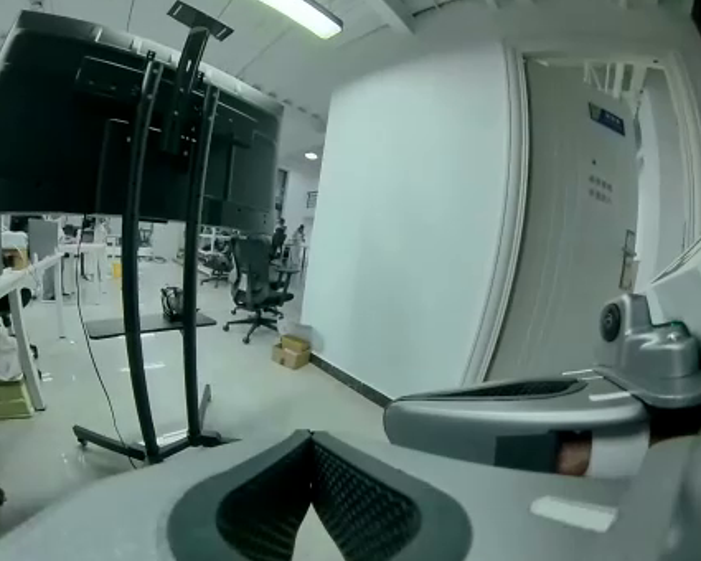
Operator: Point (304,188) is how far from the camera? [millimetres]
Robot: Depth: 4378mm.
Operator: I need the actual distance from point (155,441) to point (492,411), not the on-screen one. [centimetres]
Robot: About 105cm, straight-line.
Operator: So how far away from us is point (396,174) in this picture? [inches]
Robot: It's 62in away.
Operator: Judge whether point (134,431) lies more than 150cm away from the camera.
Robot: no
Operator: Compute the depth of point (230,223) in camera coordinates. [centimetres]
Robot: Depth: 92cm.
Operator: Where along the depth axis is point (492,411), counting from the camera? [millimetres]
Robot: Estimated at 73mm.
